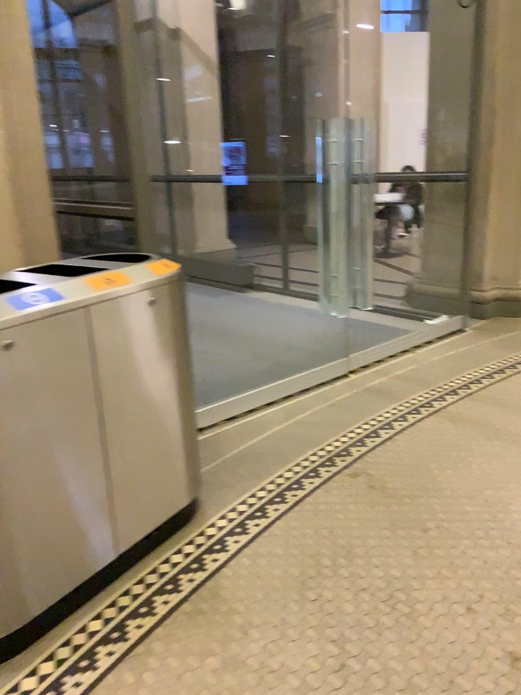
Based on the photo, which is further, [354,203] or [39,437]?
[354,203]

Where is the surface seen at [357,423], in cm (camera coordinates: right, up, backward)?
(50, -39, -316)

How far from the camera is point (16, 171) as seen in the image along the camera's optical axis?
2379mm

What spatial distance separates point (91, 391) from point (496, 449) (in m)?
1.87

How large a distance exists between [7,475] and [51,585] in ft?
1.42

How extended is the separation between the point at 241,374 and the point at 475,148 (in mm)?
2637

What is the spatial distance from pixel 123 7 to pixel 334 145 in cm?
157

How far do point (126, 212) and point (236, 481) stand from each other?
1.25 m

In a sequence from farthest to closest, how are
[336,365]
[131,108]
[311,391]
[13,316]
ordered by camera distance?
[336,365] > [311,391] > [131,108] > [13,316]

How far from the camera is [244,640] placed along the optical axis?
1.79 meters

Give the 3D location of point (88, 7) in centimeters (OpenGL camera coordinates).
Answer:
(-69, 137, -242)

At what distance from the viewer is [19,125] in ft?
7.71

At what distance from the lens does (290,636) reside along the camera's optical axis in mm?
1796

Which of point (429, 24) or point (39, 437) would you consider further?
point (429, 24)

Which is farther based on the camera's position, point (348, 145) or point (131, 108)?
point (348, 145)

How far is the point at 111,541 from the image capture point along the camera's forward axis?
2071mm

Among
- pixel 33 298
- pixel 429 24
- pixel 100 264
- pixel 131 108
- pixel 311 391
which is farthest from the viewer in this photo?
pixel 429 24

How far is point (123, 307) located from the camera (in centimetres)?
196

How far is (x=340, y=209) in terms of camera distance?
3711 mm

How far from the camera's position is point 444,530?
2.25 metres

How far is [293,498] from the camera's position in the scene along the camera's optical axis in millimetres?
2512

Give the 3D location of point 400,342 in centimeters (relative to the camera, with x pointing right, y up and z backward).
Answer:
(99, 4, -432)

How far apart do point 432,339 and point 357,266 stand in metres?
0.93
